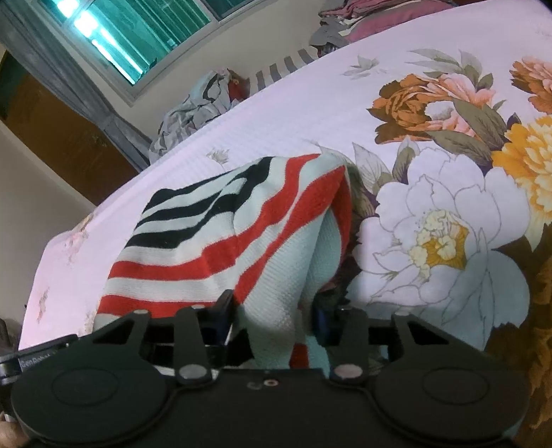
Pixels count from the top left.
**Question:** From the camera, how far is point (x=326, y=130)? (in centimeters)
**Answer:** 25.3 cm

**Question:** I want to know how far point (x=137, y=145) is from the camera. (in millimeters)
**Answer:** 1763 mm

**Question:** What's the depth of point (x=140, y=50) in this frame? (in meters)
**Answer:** 1.432 m

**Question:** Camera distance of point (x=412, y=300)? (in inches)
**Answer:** 5.0 in

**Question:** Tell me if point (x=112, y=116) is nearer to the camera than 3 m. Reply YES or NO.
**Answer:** YES

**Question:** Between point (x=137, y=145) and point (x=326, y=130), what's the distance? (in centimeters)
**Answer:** 194.9 cm

